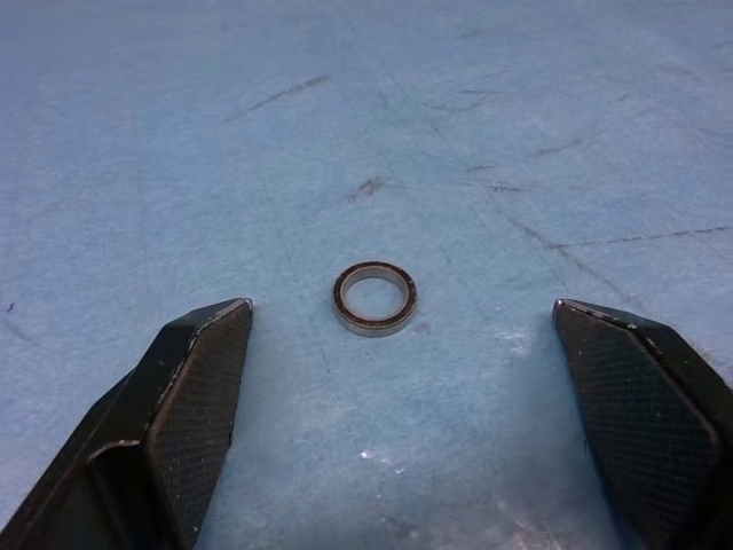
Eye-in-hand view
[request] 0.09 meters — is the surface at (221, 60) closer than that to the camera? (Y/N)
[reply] N.
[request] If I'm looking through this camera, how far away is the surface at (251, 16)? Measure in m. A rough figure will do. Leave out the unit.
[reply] 0.22
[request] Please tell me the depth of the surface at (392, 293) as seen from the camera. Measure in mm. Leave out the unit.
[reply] 115
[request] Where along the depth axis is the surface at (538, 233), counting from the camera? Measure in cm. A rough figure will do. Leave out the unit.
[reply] 13
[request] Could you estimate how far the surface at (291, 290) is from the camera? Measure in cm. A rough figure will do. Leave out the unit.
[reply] 12
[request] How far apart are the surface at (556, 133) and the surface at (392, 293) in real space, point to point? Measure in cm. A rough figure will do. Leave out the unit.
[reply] 9
